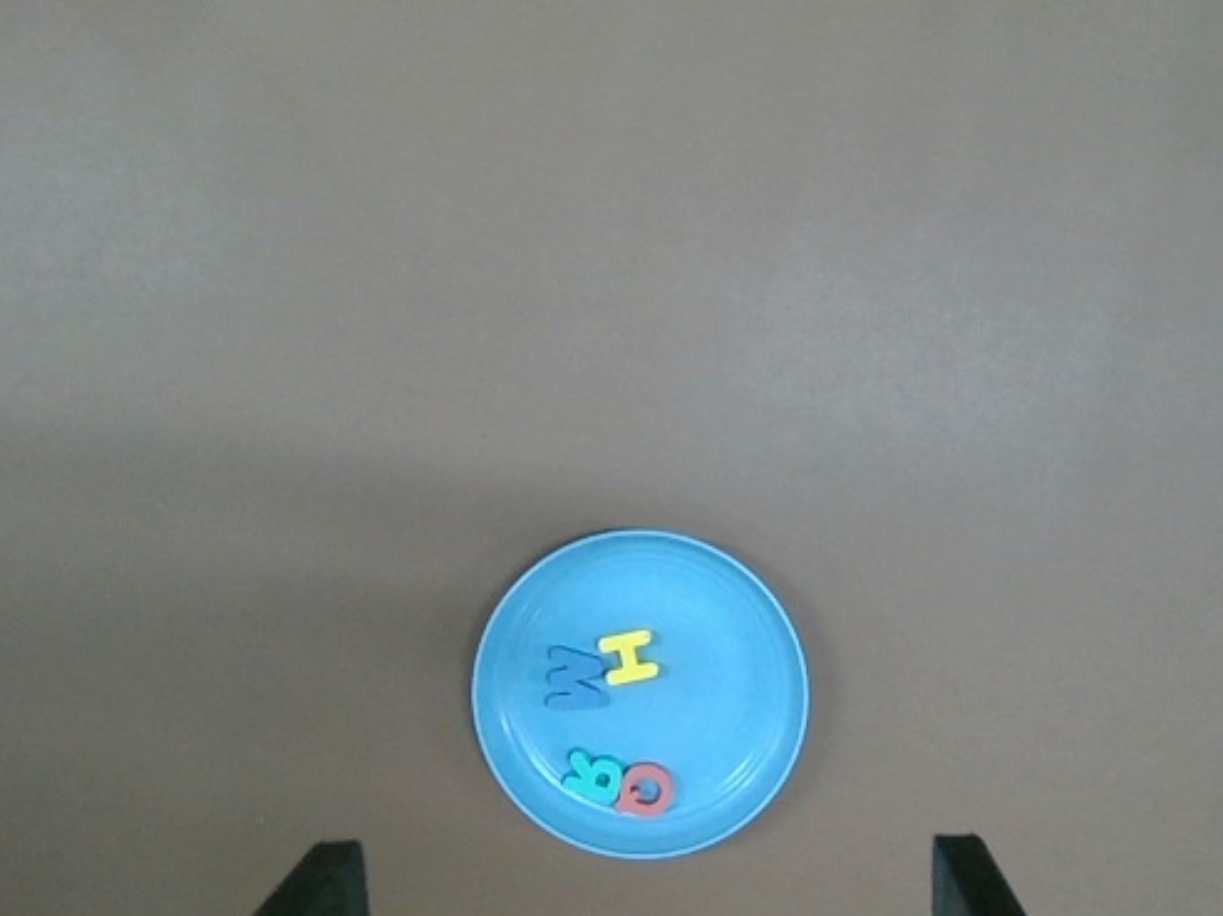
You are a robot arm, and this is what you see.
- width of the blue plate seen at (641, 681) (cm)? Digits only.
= 19.7
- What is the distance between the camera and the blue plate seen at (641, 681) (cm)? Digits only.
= 58.0
